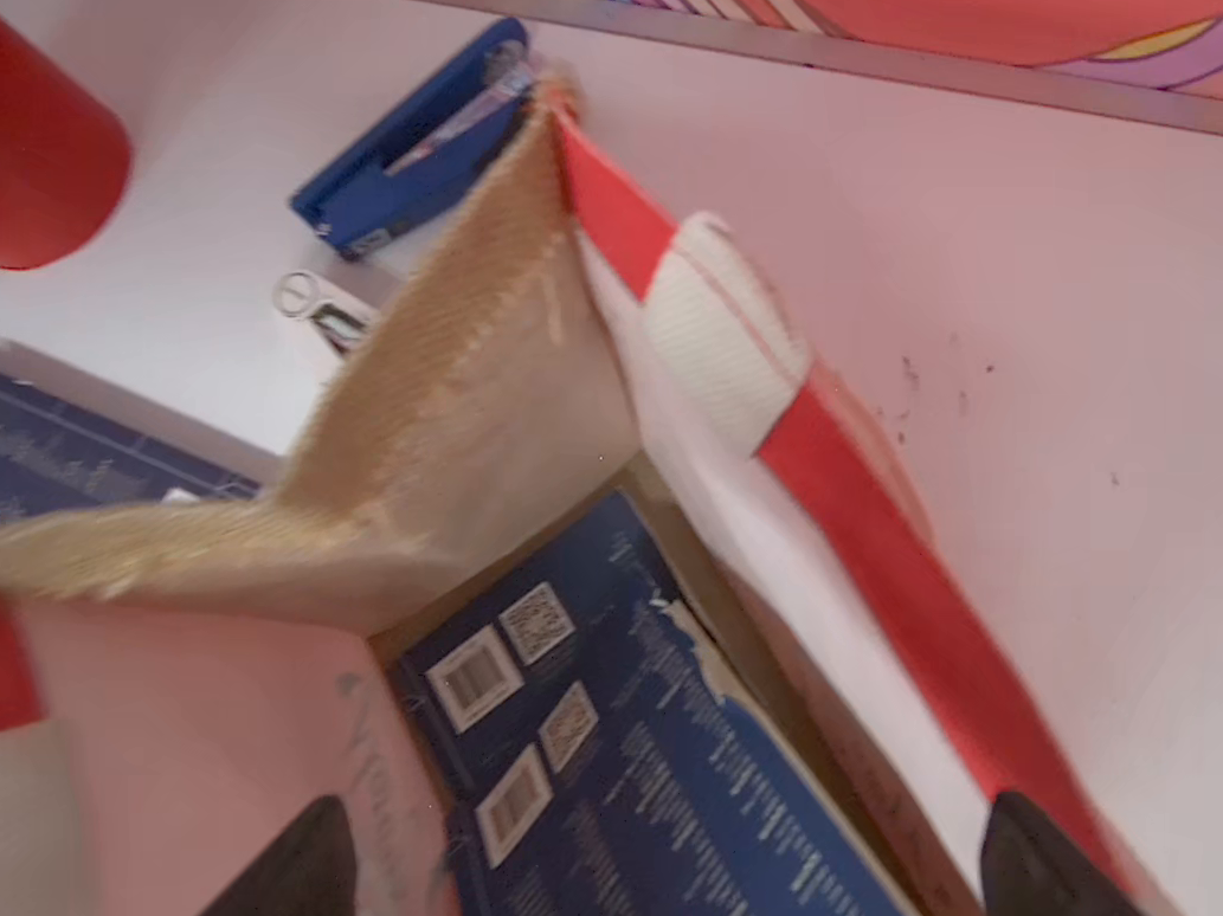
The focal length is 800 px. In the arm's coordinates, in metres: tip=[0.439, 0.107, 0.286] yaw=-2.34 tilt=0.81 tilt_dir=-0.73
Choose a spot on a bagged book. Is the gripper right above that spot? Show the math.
Bagged book: at (684, 821)
Spot straight below the gripper: (701, 746)
Error right in the image ≈ -0.005 m
Error up in the image ≈ -0.020 m
Image right, in the arm's axes = (cos(yaw), sin(yaw)) = (cos(-2.34), sin(-2.34)) = (-0.696, -0.718)
Image up, in the arm's axes = (-sin(yaw), cos(yaw)) = (0.718, -0.696)
Move = error right × image right + error up × image up = -0.005 × (-0.696, -0.718) + (-0.020) × (0.718, -0.696) = (-0.011, 0.018) m
New position = tip + move = (0.439, 0.107) + (-0.011, 0.018) = (0.428, 0.125) m
Distance to move = √((-0.011)² + 0.018²) = 0.021 m
Lined up (within 0.02 m)? 0.021 ≥ 0.02, so no
